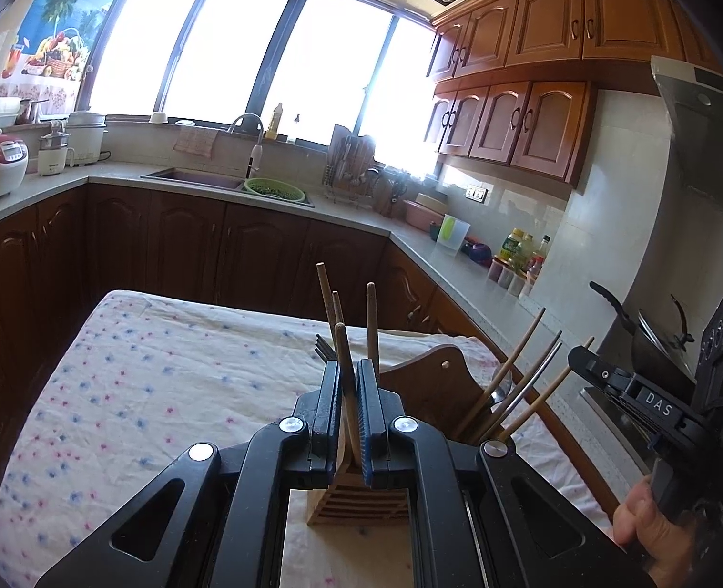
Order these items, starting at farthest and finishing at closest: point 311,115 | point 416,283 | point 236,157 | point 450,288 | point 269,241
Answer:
point 311,115, point 236,157, point 269,241, point 416,283, point 450,288

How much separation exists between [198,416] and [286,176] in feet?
4.961

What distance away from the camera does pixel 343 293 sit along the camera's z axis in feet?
4.481

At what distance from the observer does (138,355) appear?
0.974 ft

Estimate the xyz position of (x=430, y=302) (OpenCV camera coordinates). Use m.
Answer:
(0.222, 0.027, 0.930)

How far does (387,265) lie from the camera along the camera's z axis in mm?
1259

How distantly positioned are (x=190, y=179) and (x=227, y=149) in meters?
0.275

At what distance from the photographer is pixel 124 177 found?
86.9cm

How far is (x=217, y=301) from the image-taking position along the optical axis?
3.998ft

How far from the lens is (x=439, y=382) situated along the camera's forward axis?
22.0cm

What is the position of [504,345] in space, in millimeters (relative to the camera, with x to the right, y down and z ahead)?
(327, 116, 610)

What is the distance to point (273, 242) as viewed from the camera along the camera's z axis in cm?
117.6

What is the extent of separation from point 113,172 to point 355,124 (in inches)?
57.01

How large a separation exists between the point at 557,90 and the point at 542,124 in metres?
0.168

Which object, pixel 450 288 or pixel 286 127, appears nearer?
pixel 450 288

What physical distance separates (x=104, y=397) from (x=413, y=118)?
2.092 meters

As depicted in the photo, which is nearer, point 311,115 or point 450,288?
point 450,288

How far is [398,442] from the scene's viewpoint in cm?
7.7

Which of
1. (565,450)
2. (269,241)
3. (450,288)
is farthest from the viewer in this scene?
(269,241)

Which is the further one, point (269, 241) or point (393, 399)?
point (269, 241)

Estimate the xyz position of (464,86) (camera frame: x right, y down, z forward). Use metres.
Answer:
(0.574, -1.110, 1.226)

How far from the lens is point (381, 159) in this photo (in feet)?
5.884

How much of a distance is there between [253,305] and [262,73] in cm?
141.3
